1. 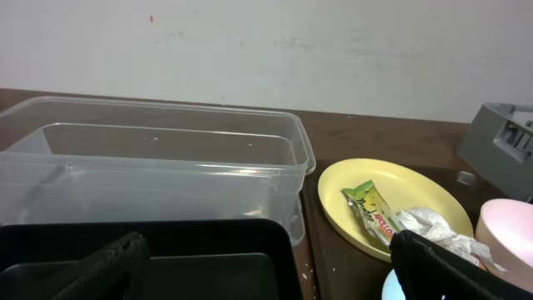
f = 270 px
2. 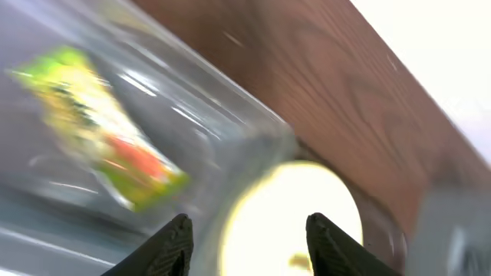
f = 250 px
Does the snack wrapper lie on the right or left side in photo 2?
left
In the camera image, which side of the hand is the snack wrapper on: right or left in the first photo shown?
right
